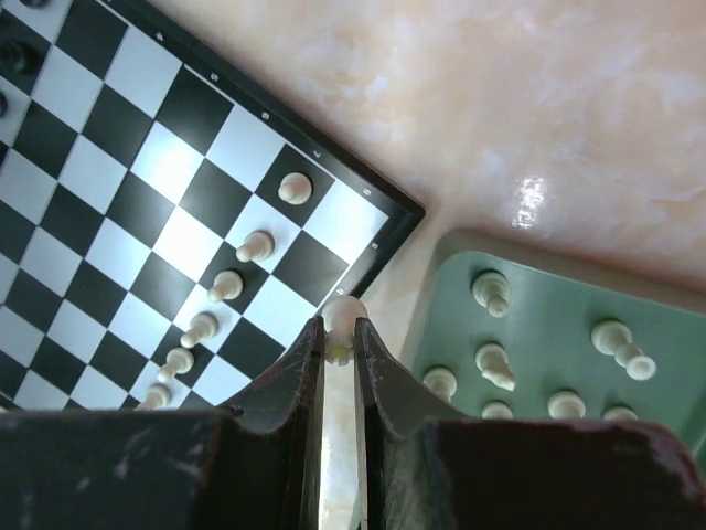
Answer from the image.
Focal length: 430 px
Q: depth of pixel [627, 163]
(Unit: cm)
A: 21.2
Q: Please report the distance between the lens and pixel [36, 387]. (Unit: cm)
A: 28.3
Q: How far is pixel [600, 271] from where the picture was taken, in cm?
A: 21.5
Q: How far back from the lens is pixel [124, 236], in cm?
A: 24.3
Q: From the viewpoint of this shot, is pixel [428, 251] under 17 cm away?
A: no
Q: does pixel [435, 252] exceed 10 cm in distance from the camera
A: yes
